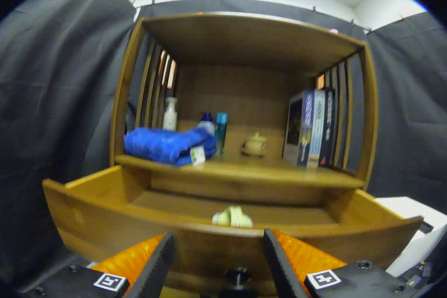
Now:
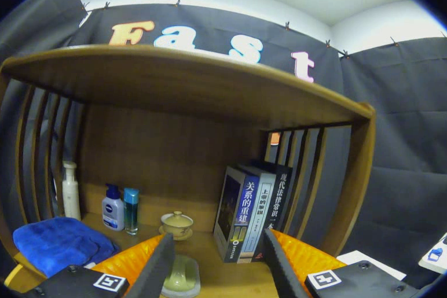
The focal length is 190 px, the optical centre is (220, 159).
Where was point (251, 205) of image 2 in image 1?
[311, 111]
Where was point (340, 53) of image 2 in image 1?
[365, 30]
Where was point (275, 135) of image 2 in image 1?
[320, 79]
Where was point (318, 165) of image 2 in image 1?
[347, 82]
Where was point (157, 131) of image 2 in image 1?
[236, 79]
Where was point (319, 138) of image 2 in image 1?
[346, 68]
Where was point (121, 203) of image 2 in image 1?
[213, 125]
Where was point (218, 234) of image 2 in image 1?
[288, 151]
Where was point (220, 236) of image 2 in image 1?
[290, 150]
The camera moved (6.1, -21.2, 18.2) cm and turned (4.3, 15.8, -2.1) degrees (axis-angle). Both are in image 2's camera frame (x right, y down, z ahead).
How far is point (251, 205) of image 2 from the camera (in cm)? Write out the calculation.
Same point in image 1: (311, 111)
Lens distortion: too large to triangulate
Depth by eye ≈ 36.3 cm
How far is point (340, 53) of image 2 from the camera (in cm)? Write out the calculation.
Same point in image 1: (365, 30)
Lens distortion: too large to triangulate
Depth by eye ≈ 108.0 cm
